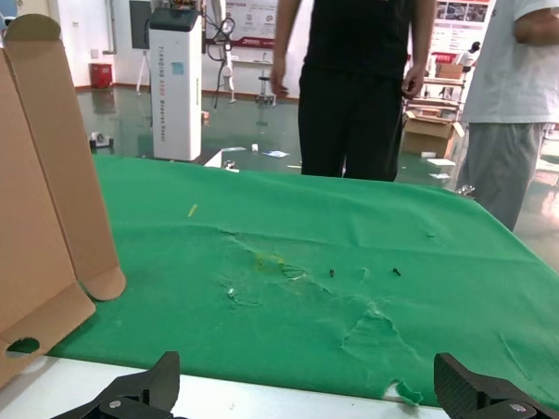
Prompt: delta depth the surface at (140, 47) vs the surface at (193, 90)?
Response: 399.9 centimeters

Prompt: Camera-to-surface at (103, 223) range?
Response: 39.7 centimeters

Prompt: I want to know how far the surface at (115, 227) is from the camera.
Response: 54.8 centimeters

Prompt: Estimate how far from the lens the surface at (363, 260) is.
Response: 51.3 centimeters

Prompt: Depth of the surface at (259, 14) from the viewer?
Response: 613.3 centimeters

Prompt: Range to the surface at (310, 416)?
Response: 27.7 centimeters

